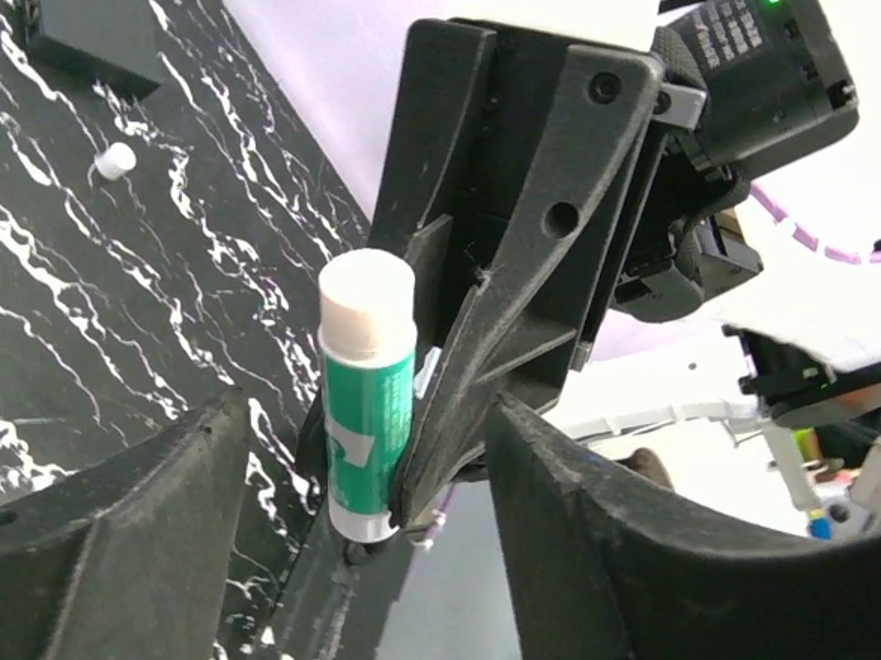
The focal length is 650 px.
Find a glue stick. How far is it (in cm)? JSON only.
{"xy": [366, 390], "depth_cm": 12.9}
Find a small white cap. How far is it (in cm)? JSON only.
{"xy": [113, 161], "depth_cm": 47.5}
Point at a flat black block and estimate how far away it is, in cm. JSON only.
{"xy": [95, 15], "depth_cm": 49.4}
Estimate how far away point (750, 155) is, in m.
0.233
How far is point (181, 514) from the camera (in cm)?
9.9
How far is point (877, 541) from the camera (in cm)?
3.5
